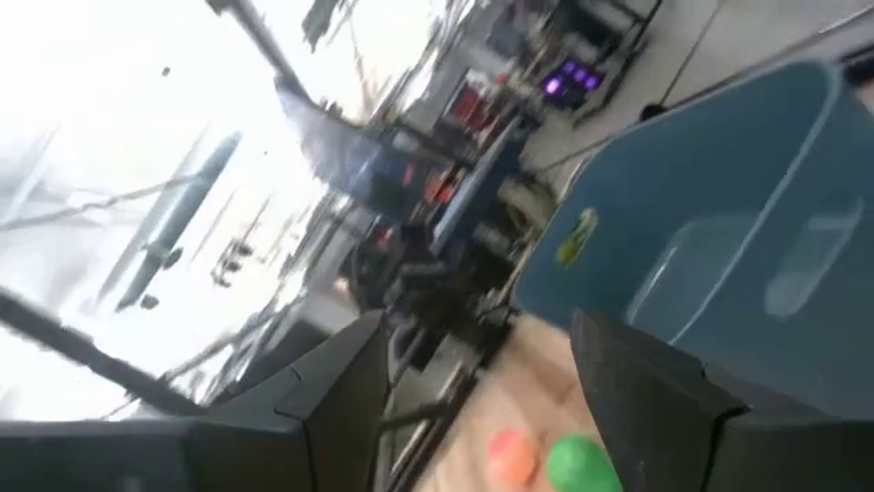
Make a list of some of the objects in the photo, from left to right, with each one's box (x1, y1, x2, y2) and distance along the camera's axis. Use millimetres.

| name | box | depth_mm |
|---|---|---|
| orange ball | [488, 429, 538, 487] | 443 |
| blue plastic bin | [513, 62, 874, 417] | 371 |

